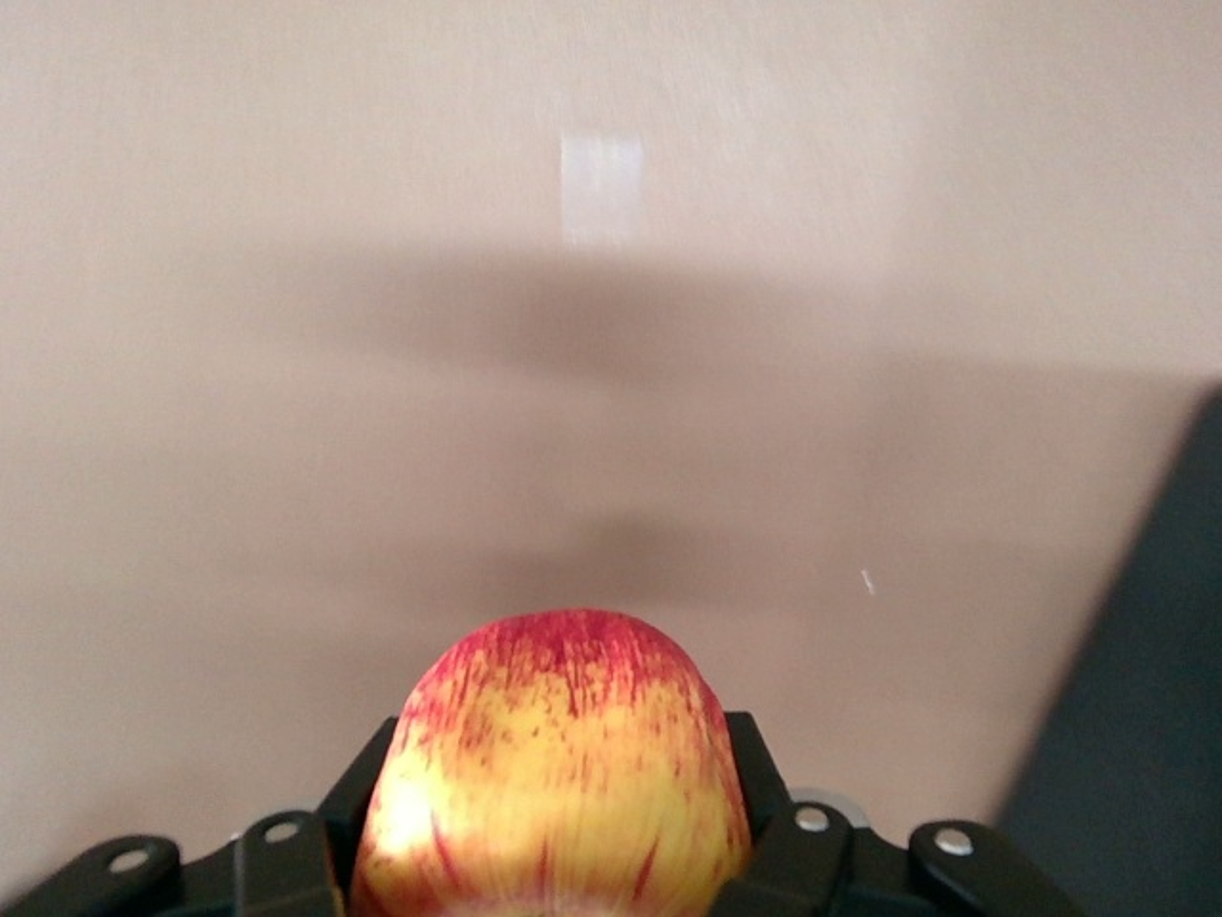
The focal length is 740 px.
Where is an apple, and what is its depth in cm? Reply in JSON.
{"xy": [558, 778], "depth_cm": 10.4}
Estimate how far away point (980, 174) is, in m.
0.22
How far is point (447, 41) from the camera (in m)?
0.21
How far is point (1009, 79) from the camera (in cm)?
20.9
